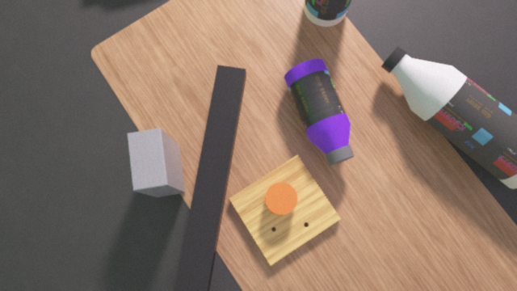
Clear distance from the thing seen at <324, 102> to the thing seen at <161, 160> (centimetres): 14.5
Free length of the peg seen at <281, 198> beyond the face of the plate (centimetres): 2.3
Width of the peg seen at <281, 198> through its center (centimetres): 3.5
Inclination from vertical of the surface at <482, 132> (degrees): 55
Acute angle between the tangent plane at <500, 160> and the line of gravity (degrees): 33
